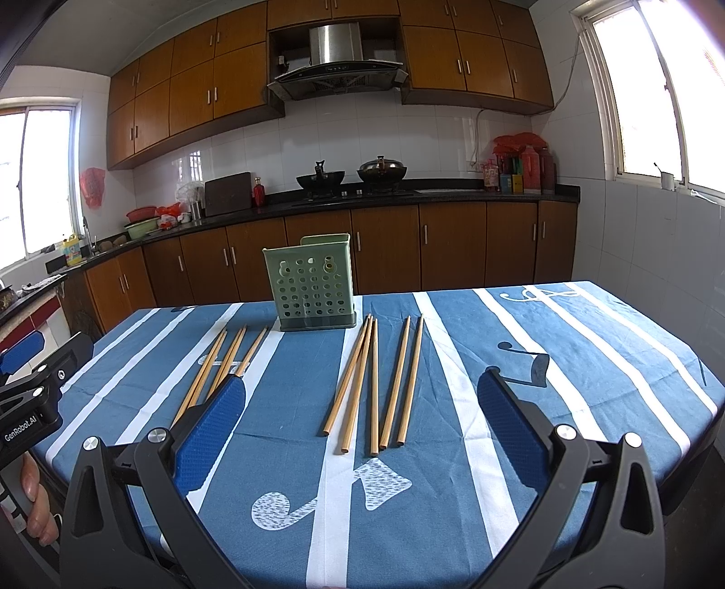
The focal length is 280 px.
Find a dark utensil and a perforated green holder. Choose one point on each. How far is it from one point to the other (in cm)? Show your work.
Dark utensil: pixel (381, 170), depth ≈ 155.6 cm
Perforated green holder: pixel (311, 275), depth ≈ 41.6 cm
Offset in the image plane ≈ 73.4 cm
Depth offset = 155.6 - 41.6 = 114.0 cm
Distance = √(offset in the image plane² + depth offset²) = √(73.4² + 114.0²) = 135.6 cm
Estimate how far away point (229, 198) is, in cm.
189.0
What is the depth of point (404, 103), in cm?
168.7
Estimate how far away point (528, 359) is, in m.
0.322
